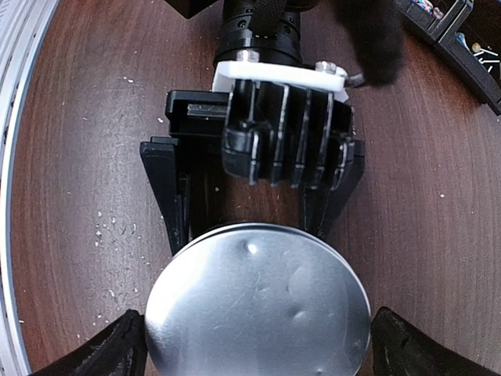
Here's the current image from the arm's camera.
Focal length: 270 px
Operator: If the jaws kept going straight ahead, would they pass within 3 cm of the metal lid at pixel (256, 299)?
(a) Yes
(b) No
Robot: (a)
